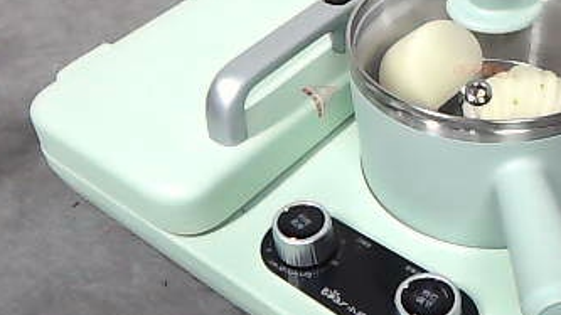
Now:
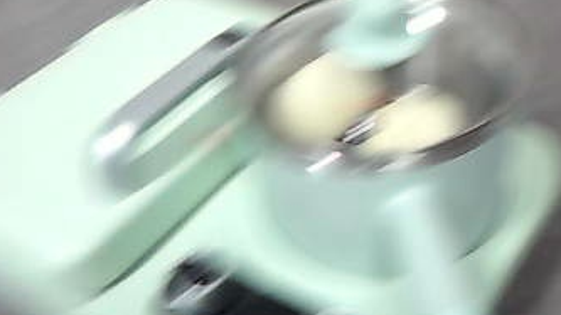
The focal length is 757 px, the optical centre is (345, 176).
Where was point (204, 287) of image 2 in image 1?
[309, 235]
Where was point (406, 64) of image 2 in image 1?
[520, 34]
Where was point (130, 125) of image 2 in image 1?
[246, 75]
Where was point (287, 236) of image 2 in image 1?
[390, 196]
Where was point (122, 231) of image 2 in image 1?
[231, 177]
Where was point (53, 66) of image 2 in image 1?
[169, 15]
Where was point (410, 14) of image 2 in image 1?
out of view
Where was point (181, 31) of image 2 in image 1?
out of view
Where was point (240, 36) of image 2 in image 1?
out of view
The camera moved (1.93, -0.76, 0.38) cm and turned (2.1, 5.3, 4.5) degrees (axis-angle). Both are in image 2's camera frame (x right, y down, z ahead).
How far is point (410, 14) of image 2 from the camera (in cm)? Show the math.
In image 1: out of view, so can't triangulate
Depth by eye ≈ 38.9 cm
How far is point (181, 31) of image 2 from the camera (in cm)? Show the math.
In image 1: out of view, so can't triangulate
Depth by eye ≈ 54.8 cm
